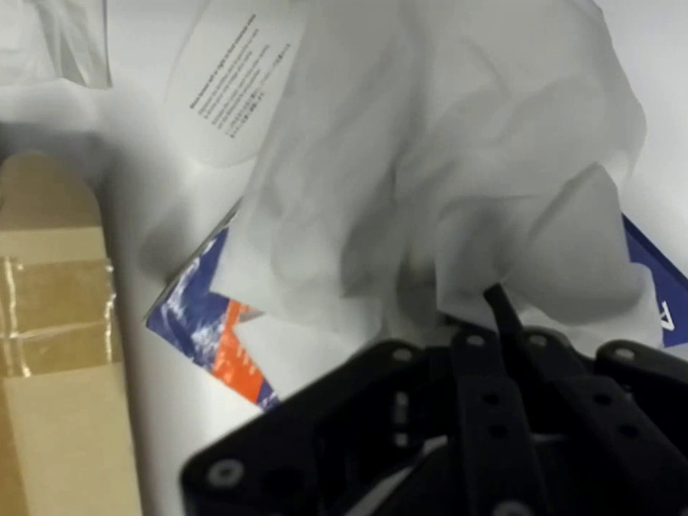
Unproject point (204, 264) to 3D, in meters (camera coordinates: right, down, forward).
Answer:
(-0.060, 0.003, 0.234)

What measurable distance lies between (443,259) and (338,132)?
4.7 cm

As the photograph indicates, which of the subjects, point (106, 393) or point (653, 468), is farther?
point (106, 393)

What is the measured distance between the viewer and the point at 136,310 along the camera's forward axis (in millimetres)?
293

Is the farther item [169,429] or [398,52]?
[169,429]

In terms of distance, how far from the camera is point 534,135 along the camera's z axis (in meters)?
0.145

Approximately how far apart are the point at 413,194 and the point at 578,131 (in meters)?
0.050

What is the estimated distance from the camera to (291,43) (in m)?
0.248

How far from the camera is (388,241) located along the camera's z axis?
0.157m

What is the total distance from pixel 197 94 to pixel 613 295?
20.3 cm

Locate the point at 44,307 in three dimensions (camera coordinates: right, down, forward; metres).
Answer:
(-0.119, 0.020, 0.218)

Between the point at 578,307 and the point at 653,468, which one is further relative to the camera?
the point at 578,307

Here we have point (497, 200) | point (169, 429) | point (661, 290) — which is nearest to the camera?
point (497, 200)

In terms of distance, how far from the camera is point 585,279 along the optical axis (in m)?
0.148

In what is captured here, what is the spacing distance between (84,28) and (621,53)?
25.4 centimetres

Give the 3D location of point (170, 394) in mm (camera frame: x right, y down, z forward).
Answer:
(-99, 78, 309)

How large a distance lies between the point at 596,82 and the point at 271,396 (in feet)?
0.615

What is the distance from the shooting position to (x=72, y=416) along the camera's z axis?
23.6cm

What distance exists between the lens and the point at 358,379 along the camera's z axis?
110 mm

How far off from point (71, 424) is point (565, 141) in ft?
0.751

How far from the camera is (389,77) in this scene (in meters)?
0.149

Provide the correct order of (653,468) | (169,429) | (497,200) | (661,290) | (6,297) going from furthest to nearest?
(169,429) > (661,290) > (6,297) > (497,200) > (653,468)

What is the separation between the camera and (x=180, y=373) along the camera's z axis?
1.000 feet
